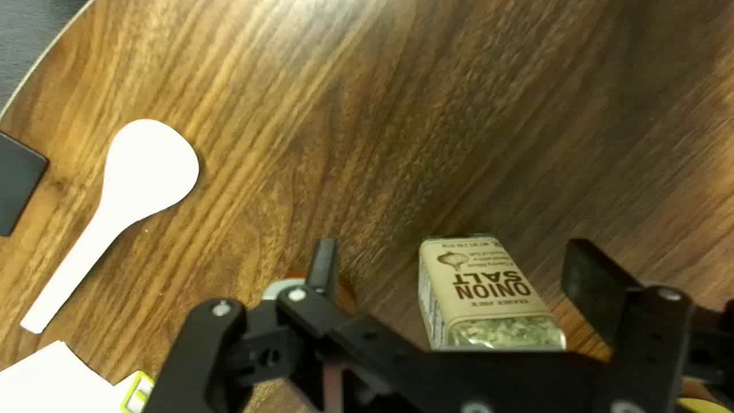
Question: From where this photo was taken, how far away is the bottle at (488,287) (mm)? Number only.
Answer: 175

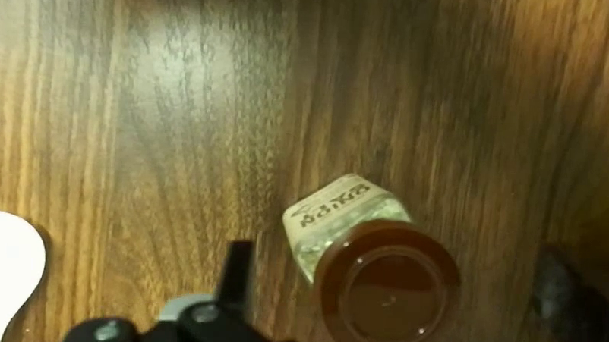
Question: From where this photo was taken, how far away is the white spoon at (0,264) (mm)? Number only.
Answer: 248

